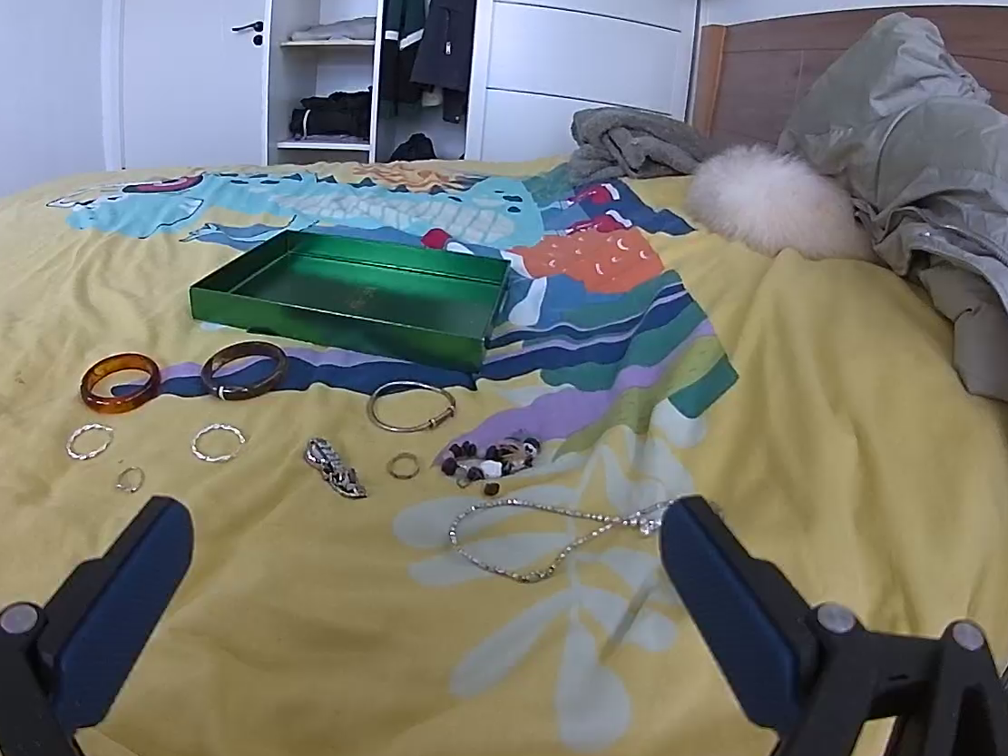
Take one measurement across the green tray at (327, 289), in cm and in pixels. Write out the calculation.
Actual size ≈ 31.1 cm
Edge pixels: (223, 266), (493, 317)
Size in the image = √((493 − 223)² + (317 − 266)²) = 275 px
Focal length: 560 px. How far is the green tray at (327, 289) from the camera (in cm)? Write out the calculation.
Distance from the camera = focal length × actual size / size in the image = 560 × 31.1 / 275 = 63.3 cm
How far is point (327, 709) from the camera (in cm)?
21.1
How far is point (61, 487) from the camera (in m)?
0.32
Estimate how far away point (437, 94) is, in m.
1.92
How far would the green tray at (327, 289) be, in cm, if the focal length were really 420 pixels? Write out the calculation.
Distance from the camera = focal length × actual size / size in the image = 420 × 31.1 / 275 = 47.5 cm
